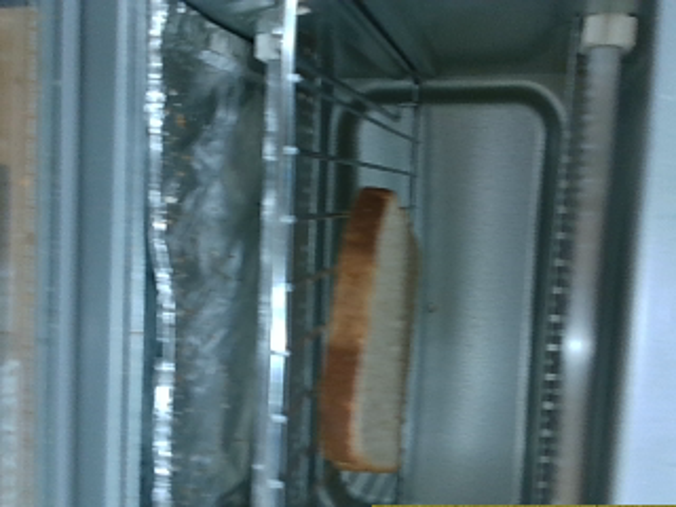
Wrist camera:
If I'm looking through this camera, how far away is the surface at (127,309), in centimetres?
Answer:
It's about 19 centimetres away.
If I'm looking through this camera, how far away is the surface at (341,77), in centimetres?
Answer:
It's about 37 centimetres away.
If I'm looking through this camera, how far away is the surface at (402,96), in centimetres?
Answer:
It's about 37 centimetres away.
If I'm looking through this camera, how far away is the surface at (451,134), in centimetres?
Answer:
It's about 38 centimetres away.
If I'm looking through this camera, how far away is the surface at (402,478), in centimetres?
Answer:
It's about 41 centimetres away.
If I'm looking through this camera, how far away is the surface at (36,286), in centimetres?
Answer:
It's about 18 centimetres away.
